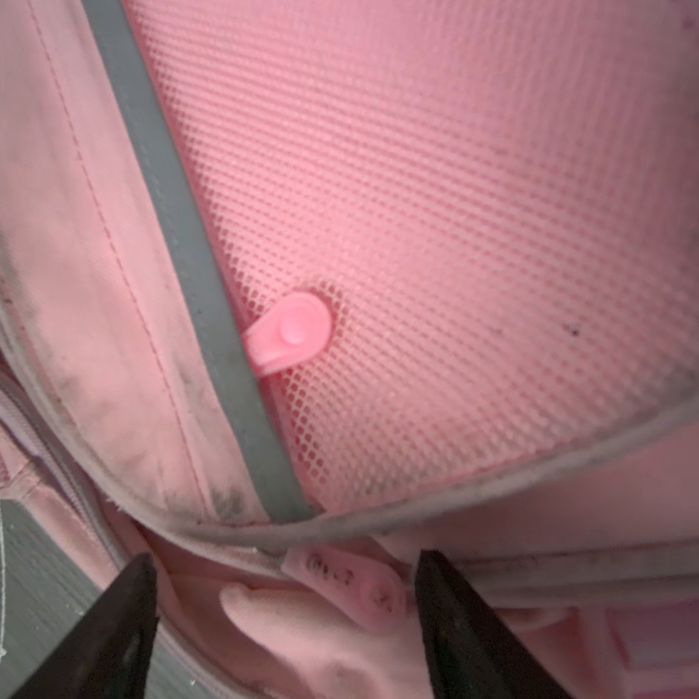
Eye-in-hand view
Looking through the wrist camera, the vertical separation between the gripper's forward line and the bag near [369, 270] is 63 mm up.
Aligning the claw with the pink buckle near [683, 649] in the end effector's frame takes 88 mm to the right and 10 mm down.
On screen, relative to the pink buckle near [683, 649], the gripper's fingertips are higher.
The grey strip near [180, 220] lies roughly 79 mm from the fingertips.
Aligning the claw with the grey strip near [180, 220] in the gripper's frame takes 24 mm to the left and 69 mm up.
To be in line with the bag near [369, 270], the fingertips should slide 17 mm to the right.
